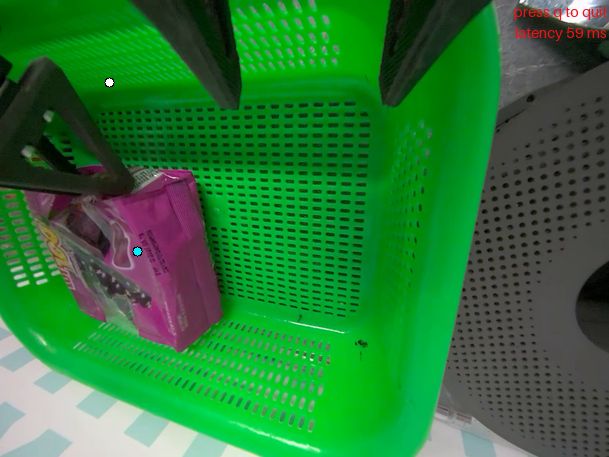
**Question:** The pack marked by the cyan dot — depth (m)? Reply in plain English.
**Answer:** The camera is 0.203 m from the pack marked by the cyan dot.

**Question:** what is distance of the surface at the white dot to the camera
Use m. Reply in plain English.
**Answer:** Its depth is about 0.231 m.

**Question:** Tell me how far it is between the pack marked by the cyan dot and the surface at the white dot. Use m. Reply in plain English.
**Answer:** That's roughly 0.143 m.

